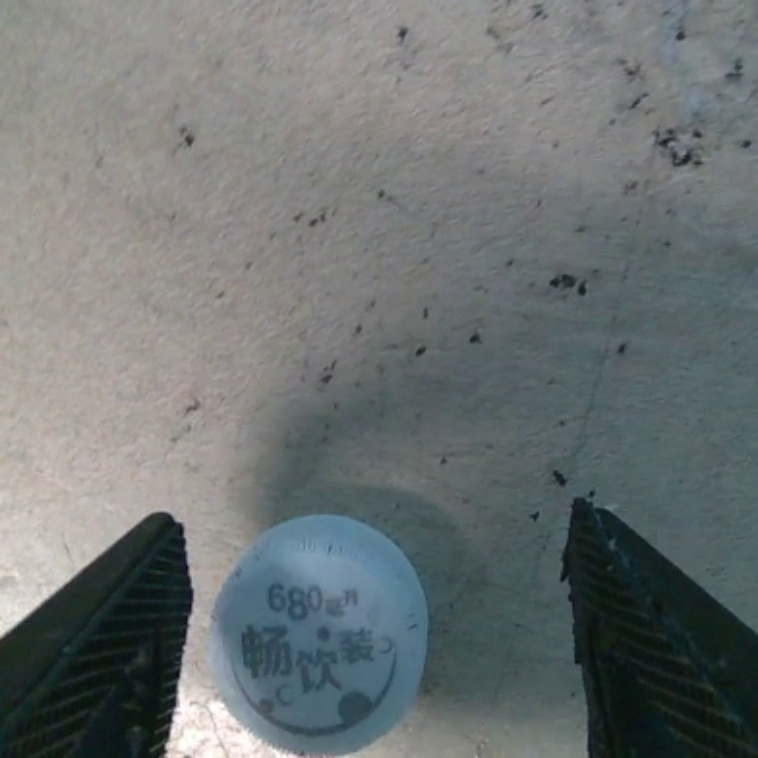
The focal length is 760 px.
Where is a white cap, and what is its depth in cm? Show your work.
Pixel: (321, 631)
Edges: (211, 626), (429, 643)
Size in pixels = √((429 − 211)² + (643 − 626)²) = 219 px
True size ≈ 2.9 cm
Depth = focal length × true size / size in pixels = 760 × 2.9 / 219 = 10.1 cm
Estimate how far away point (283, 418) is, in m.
0.113
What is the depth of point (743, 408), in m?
0.109
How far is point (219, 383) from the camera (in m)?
0.114
